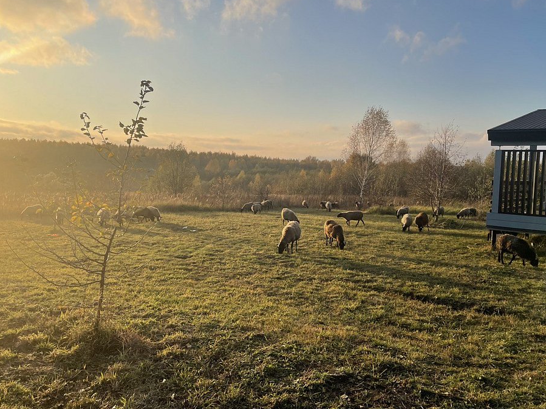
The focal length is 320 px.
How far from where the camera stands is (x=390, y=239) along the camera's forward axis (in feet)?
40.3

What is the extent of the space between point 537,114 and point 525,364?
11.6m

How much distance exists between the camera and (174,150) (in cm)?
3348

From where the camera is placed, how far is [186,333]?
175 inches

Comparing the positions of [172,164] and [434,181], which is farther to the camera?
[172,164]

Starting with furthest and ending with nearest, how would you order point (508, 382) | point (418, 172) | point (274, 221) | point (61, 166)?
point (418, 172) → point (274, 221) → point (61, 166) → point (508, 382)

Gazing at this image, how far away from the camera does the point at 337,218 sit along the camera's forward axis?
64.2ft

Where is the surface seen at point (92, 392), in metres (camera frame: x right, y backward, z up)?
(-1.75, -3.13, -1.82)

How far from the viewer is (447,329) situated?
4955 mm

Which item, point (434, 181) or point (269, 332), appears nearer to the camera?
point (269, 332)

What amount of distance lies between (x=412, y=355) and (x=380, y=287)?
2.97 meters

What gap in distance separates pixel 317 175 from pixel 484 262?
38430 millimetres

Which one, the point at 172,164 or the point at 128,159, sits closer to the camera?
the point at 128,159

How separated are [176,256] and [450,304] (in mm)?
7013

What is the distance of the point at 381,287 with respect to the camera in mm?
6881

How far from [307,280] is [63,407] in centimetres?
517

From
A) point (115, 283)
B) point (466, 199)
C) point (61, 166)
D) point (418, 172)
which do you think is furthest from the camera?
point (466, 199)

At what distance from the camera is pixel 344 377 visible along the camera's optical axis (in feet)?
11.3

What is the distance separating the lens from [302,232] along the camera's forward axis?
14.1 meters

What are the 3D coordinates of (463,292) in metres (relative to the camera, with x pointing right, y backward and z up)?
(3.82, -6.61, -1.77)

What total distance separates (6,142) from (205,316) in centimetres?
6915

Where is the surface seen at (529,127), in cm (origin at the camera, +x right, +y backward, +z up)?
(811, -1030, 245)

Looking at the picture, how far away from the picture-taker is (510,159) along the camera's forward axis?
33.9 feet
